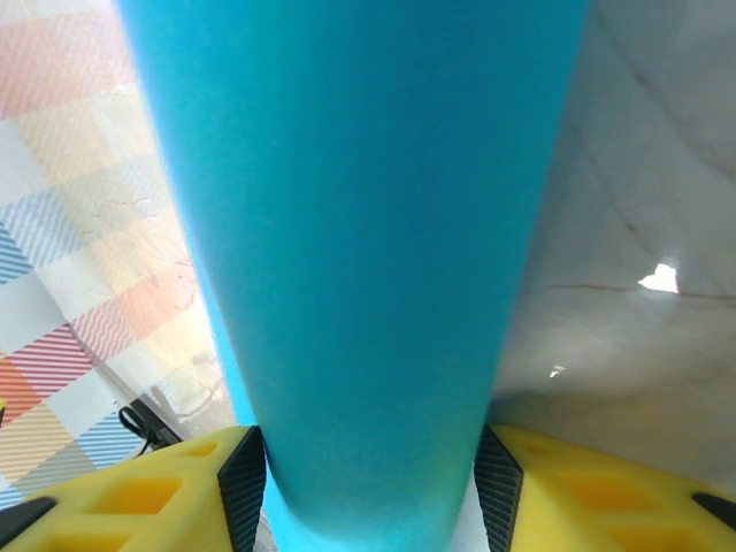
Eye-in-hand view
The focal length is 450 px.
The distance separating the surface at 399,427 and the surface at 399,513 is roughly 0.03 metres.
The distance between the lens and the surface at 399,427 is 0.07 metres.
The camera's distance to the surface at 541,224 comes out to 0.06 metres.
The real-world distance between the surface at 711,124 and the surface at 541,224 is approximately 0.02 metres.
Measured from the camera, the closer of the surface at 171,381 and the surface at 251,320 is the surface at 251,320.
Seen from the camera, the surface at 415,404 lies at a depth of 0.07 metres.
